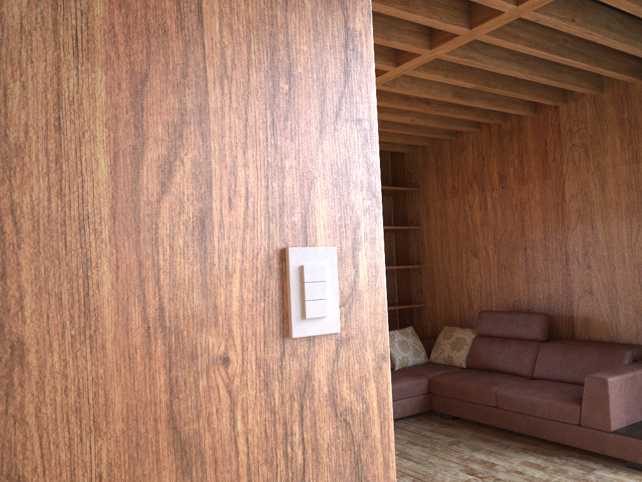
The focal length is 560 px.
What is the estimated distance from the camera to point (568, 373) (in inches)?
147

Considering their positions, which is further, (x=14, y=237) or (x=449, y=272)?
(x=449, y=272)

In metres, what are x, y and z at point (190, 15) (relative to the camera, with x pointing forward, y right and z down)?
(0.72, -0.18, -0.30)

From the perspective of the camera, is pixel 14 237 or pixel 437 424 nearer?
pixel 14 237

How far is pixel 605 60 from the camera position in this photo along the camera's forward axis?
3429 millimetres

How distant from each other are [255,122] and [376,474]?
1.79ft

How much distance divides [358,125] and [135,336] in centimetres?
45

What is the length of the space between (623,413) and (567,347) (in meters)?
0.75

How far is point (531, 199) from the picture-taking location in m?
4.40

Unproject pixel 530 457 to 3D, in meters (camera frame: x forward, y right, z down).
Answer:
(3.24, 1.17, 1.24)

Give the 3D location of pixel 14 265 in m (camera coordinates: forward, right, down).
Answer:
(0.59, -0.33, 0.02)

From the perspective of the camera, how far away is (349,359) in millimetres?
820

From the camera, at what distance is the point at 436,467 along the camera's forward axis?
10.3ft

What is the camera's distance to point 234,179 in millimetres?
738

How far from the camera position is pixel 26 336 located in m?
0.59

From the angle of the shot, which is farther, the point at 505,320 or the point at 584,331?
the point at 505,320

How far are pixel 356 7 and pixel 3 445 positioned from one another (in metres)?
0.75

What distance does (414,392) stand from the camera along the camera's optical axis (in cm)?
416

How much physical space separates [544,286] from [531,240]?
0.37 m

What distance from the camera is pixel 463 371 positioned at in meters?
4.32

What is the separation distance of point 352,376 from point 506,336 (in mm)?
3788

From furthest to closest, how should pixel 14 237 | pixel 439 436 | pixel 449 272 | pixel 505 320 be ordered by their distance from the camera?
pixel 449 272 > pixel 505 320 > pixel 439 436 > pixel 14 237

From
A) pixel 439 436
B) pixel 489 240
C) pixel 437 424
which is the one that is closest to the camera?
pixel 439 436
